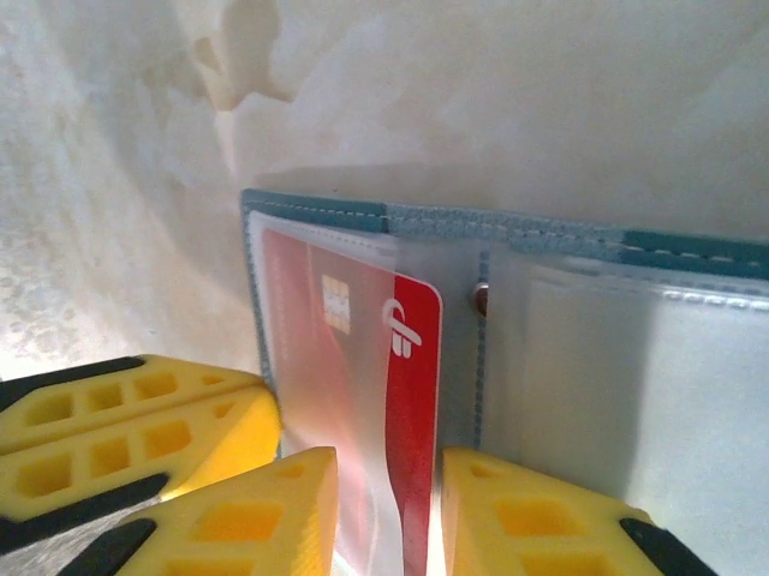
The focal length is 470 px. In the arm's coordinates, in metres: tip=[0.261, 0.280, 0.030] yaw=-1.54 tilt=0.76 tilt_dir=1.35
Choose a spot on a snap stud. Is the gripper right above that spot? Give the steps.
Snap stud: pixel (481, 298)
Going straight down, the gripper lands at: (391, 468)
Offset right in the picture: about 0.011 m
Offset up in the picture: about 0.035 m
Picture right, in the arm's axes = (cos(yaw), sin(yaw)) = (cos(-1.54), sin(-1.54)) = (0.031, -1.000)
Picture up, in the arm's axes = (-sin(yaw), cos(yaw)) = (1.000, 0.031)
Move = offset right * picture right + offset up * picture up = 0.011 * (0.031, -1.000) + 0.035 * (1.000, 0.031) = (0.035, -0.010) m
Goal = tip + move = (0.261, 0.280) + (0.035, -0.010) = (0.296, 0.270) m
Length of the move = sqrt(0.035^2 + (-0.010)^2) = 0.036 m
Lined up (within 0.02 m)? 0.036 >= 0.02, so no
